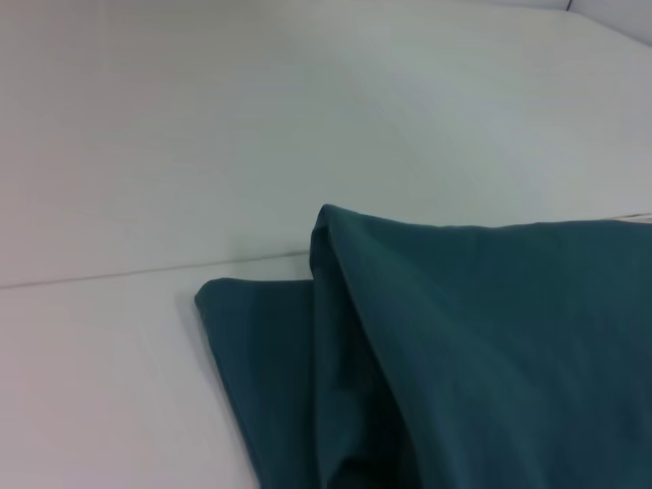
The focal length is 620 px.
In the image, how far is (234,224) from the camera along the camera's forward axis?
38.2 centimetres

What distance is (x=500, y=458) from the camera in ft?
0.853

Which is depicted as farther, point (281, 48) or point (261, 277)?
point (281, 48)

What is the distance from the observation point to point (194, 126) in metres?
0.483

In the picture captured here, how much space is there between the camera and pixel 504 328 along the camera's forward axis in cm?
33.9

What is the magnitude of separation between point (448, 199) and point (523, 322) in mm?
134

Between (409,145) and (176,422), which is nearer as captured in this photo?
(176,422)

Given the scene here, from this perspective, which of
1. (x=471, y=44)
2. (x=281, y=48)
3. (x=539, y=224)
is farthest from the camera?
(x=471, y=44)

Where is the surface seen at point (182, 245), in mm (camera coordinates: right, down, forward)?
(-78, -2, 357)

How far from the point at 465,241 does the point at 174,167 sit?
0.202 metres

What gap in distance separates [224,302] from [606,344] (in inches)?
8.22

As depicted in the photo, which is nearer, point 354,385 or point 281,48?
point 354,385

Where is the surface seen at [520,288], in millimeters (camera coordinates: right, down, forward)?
(120, 24, 373)

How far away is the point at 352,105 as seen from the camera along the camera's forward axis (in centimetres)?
57.4

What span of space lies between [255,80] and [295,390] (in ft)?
1.244

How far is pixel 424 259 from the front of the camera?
1.241 ft

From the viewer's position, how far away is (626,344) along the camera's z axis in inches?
13.63

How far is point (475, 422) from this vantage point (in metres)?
0.273

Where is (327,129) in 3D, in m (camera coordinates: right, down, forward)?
(0.007, -0.100, 0.519)

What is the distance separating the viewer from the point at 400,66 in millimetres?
686

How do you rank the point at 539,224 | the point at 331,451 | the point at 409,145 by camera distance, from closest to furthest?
the point at 331,451 < the point at 539,224 < the point at 409,145

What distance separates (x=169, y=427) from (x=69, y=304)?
91 mm

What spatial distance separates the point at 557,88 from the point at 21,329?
63.1 cm
